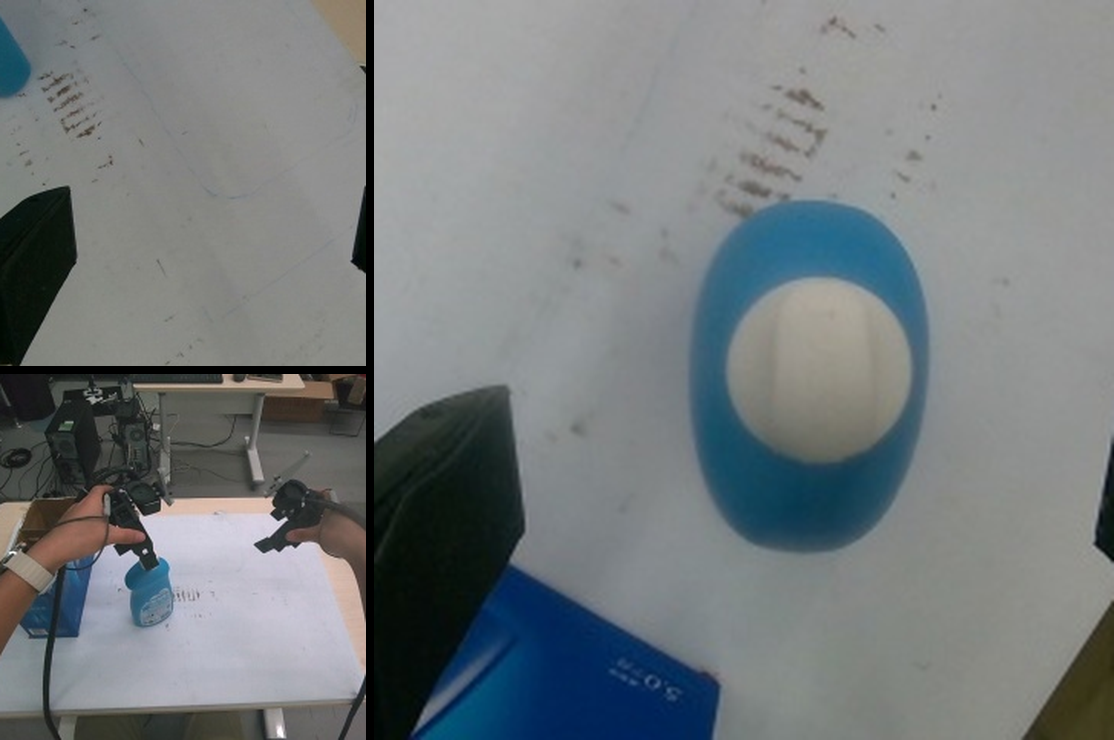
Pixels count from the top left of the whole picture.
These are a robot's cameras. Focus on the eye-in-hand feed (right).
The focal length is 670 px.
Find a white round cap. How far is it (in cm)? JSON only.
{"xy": [813, 377], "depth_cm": 11.1}
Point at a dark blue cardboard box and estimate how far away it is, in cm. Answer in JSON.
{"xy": [554, 661], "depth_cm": 27.1}
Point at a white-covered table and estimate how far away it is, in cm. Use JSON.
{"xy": [400, 202], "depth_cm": 30.6}
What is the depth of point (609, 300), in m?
0.31
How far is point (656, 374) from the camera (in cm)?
30.8
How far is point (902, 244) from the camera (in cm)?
29.7
